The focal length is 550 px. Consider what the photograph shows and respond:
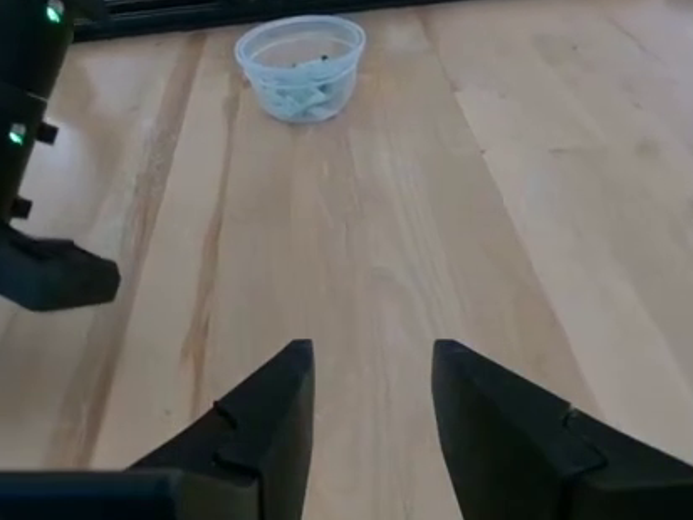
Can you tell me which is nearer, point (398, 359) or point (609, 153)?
point (398, 359)

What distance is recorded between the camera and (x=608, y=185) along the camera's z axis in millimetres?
372

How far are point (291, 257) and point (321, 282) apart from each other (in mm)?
29

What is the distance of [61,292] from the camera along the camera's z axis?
0.222 meters

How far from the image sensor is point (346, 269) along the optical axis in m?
0.326

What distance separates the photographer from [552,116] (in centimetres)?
43.6

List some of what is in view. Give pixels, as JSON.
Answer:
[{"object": "clear cup", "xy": [302, 66]}]

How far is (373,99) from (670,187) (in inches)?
9.24

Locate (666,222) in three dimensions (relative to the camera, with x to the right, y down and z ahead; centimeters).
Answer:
(19.6, -2.3, 34.3)

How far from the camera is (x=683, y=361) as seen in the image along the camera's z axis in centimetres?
27.1

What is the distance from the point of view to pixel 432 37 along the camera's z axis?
556 mm

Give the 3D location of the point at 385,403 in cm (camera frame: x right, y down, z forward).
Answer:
(1.8, 6.9, 26.1)

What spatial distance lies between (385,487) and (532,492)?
0.584 ft

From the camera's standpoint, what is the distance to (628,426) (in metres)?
0.247

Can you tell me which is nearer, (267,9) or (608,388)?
(608,388)

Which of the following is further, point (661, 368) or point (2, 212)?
point (661, 368)

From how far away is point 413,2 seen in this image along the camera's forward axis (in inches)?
24.41

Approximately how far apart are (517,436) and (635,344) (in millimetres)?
243
